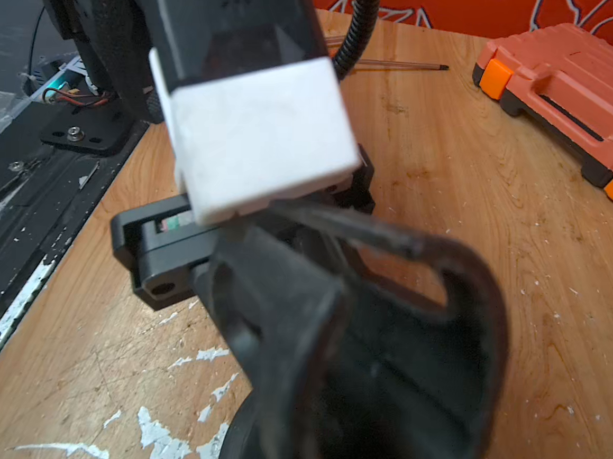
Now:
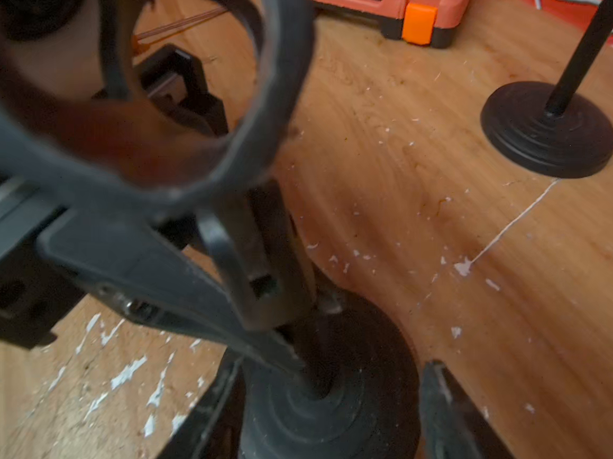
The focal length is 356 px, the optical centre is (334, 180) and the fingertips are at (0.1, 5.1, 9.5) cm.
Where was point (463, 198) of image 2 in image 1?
[588, 423]
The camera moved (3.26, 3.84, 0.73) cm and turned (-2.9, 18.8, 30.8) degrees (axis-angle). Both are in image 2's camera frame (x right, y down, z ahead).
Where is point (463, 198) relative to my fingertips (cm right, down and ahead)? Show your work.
In image 1: (588, 423)
Lens distortion: small, but non-square pixels can throw off triangulation
Estimated depth ≈ 29.0 cm
Right of the camera = (x - centre x) · depth / focal length = (463 - 334) · 29.0 / 356 = 10.5 cm
Down from the camera = (y - centre y) · depth / focal length = (198 - 180) · 29.0 / 356 = 1.5 cm
Offset = (right, down, depth) - fingertips = (10.5, 1.5, 29.0) - (0.1, 5.1, 9.5) = (10.4, -3.6, 19.5) cm
If I closed now, would that point be between the fingertips? no
